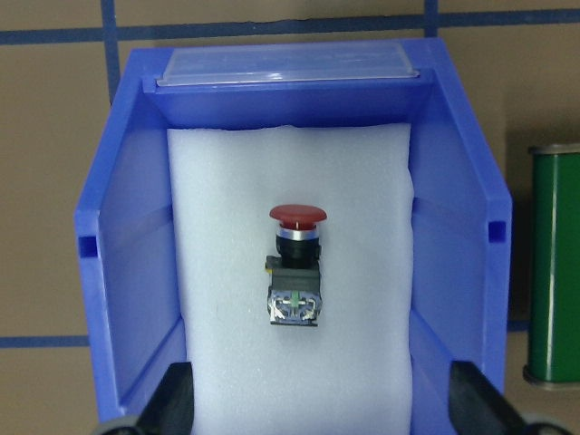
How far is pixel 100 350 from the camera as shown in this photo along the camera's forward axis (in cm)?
20.4

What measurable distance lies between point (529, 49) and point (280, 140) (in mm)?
201

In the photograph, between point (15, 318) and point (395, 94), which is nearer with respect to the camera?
point (395, 94)

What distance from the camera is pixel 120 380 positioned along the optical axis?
21.3 cm

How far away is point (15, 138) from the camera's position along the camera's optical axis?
0.322 meters

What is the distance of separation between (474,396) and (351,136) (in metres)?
0.200

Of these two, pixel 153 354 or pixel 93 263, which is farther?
pixel 153 354

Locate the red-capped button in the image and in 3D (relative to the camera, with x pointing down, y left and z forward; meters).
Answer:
(296, 263), at (0.029, -0.003, 0.278)

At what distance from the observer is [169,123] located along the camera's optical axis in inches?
11.44

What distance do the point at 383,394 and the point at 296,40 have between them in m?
0.275

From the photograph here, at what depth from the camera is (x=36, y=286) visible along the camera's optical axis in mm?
340

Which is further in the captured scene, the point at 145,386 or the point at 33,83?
the point at 33,83

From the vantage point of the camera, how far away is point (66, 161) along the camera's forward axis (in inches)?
12.77

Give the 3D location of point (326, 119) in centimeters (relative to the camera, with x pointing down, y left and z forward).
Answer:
(-6.8, -2.3, 28.7)

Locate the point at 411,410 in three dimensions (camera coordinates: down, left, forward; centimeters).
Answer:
(14.6, -9.1, 32.1)

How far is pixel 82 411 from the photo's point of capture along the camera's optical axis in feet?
1.164

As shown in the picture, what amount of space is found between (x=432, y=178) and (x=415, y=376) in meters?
0.150

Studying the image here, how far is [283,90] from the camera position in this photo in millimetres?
254
